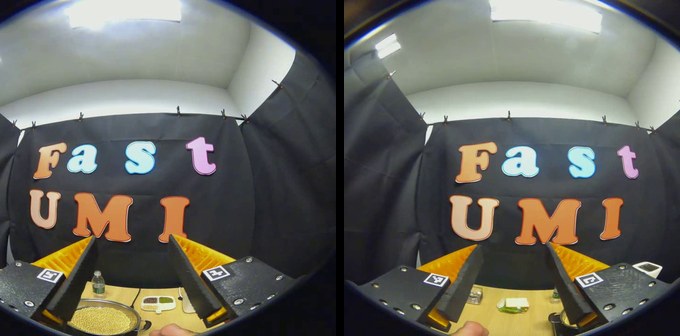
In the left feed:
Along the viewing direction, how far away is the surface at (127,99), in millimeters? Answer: The camera is 1715 millimeters from the surface at (127,99).
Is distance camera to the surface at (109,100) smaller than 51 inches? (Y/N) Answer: N
